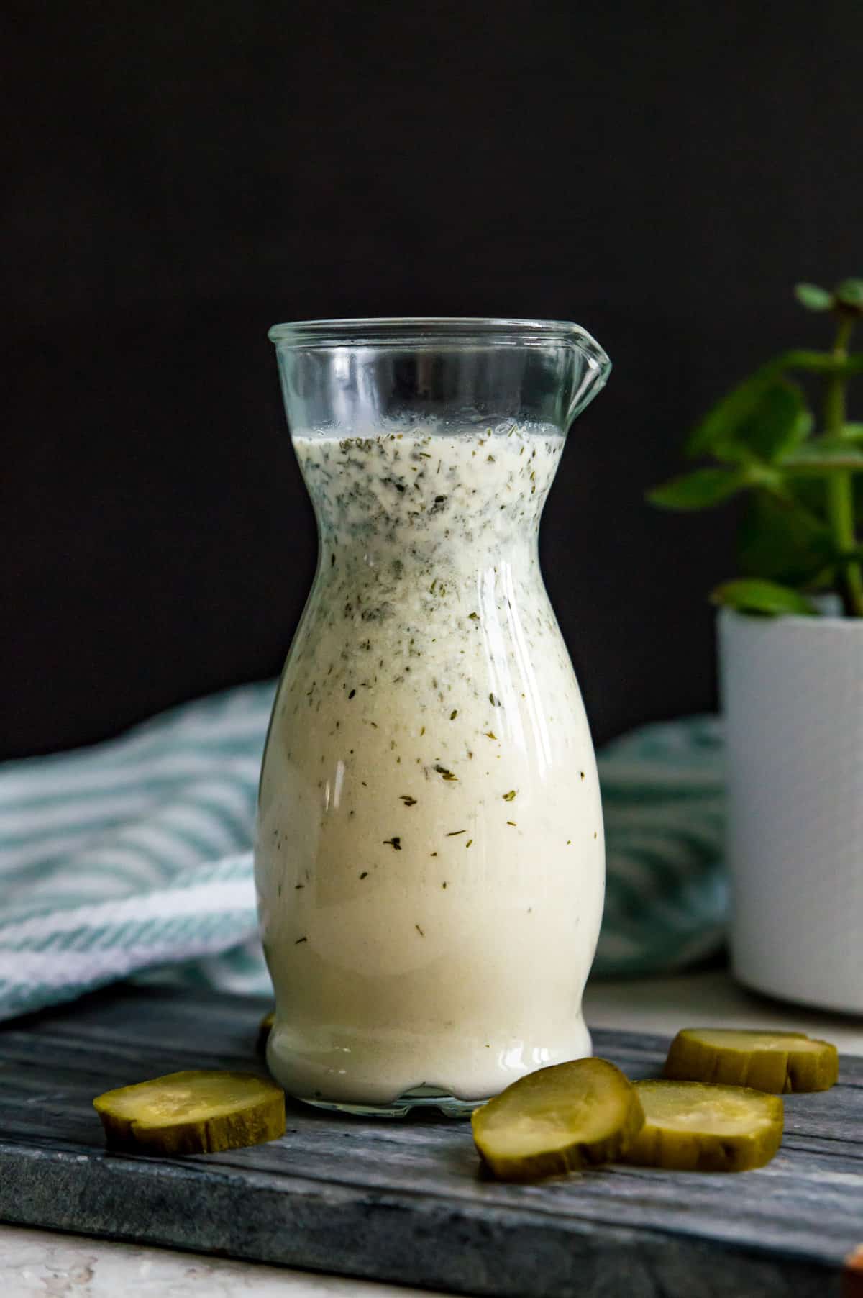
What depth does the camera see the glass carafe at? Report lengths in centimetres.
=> About 47.0 cm
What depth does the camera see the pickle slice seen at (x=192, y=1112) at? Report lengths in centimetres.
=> About 46.3 cm
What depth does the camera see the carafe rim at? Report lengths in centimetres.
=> About 47.0 cm
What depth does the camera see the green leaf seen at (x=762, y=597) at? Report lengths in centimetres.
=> About 56.8 cm
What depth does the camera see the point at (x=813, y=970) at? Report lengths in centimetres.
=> About 57.3 cm
